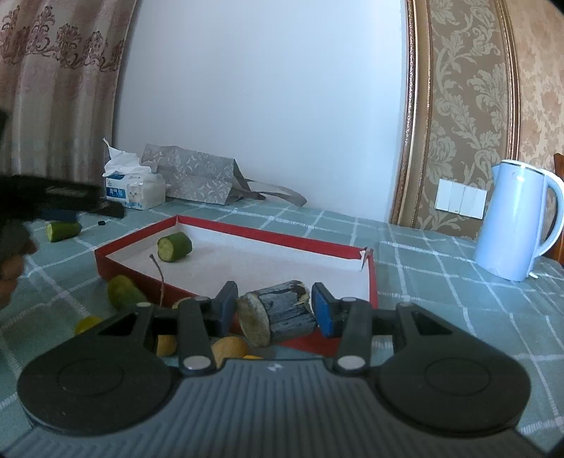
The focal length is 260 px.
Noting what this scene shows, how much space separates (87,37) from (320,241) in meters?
1.305

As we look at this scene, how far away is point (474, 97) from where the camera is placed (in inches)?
21.47

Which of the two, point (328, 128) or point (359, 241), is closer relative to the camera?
point (359, 241)

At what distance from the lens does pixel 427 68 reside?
0.569 m

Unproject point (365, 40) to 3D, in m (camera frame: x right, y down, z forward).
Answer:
(0.306, -0.612, 0.682)

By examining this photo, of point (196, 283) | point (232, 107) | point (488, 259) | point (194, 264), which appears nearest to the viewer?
point (196, 283)

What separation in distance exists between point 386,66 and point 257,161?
56.1 centimetres

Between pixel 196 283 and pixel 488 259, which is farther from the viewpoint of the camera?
pixel 488 259

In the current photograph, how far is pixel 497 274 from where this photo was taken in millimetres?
375

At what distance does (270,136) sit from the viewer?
0.868 meters

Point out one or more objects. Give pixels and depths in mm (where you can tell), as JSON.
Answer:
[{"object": "white kettle", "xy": [515, 218]}, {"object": "dark cut chunk", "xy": [279, 317], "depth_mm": 118}]

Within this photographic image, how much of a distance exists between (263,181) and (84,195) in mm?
757

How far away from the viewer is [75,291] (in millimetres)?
232

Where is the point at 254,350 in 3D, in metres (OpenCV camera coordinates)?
(-0.016, 0.108, 0.206)

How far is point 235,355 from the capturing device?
0.176m

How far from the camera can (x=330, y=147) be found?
0.814m

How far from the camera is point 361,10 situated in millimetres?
650

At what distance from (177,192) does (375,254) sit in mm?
489
